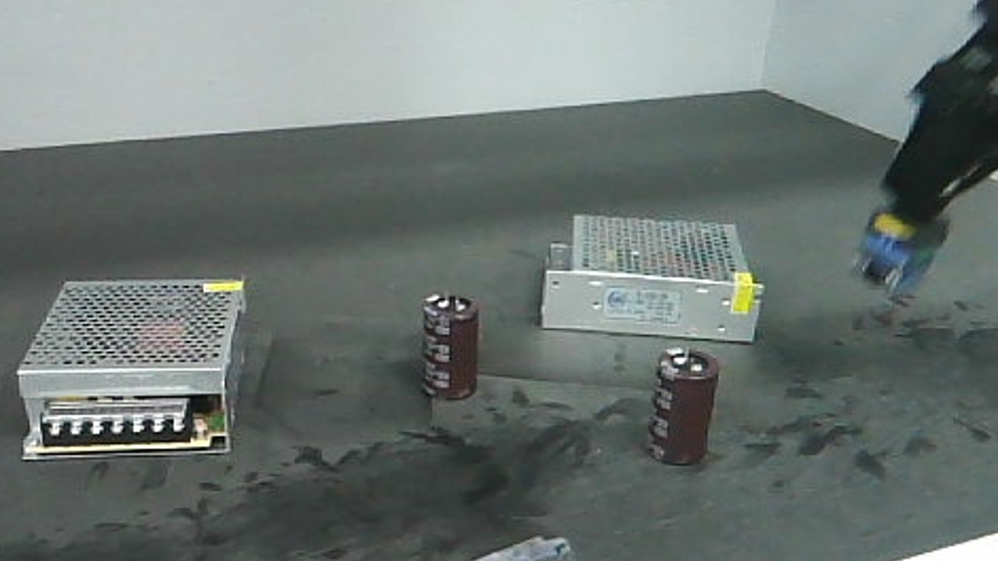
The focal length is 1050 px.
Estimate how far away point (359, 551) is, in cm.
45.2
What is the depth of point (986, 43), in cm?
45.6
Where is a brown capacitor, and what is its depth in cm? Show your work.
Pixel: (687, 371)
Opposite edges: (673, 461), (691, 351)
Apparent span = sqrt((691 - 673)**2 + (461 - 351)**2) = 111 px
Actual span ~ 5.5 cm
Depth = focal length * actual span / apparent span = 1050 * 5.5 / 111 = 52.0 cm
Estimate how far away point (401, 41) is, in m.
1.000
